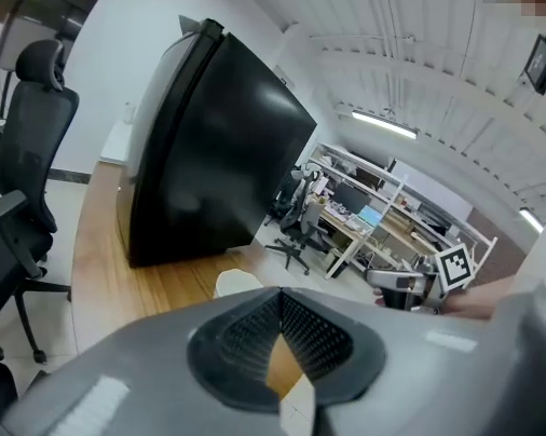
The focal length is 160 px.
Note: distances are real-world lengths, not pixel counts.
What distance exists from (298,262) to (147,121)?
2.232 metres

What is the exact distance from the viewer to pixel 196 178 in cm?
28.6

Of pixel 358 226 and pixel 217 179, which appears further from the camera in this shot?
pixel 358 226

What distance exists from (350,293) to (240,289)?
7.909 ft

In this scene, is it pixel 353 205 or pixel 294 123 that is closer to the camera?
pixel 294 123

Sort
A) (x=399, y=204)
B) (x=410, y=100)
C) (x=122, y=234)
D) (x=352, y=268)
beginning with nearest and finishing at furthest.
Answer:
(x=122, y=234) < (x=410, y=100) < (x=399, y=204) < (x=352, y=268)

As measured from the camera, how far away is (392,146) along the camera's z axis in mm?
3111

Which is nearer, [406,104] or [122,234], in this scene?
[122,234]

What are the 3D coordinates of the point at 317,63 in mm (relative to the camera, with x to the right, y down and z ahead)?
(729, -2513, 1963)

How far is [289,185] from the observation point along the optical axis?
2.602 m

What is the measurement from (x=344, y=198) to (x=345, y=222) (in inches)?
24.89

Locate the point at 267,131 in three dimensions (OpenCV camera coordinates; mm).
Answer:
(-13, -189, 326)

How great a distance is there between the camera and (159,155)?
215 millimetres

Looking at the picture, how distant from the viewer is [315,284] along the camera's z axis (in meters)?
1.981

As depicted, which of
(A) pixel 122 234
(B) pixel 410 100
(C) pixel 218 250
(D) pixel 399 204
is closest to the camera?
(A) pixel 122 234

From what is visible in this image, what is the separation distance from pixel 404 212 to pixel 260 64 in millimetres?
3211

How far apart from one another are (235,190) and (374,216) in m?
2.625

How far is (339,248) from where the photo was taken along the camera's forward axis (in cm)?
293.7

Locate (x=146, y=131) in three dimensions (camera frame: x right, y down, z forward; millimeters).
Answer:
(-209, -140, 207)

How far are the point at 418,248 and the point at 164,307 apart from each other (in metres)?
3.498

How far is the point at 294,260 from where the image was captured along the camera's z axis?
2.218m

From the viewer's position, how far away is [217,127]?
251mm

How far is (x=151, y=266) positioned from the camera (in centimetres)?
32.5
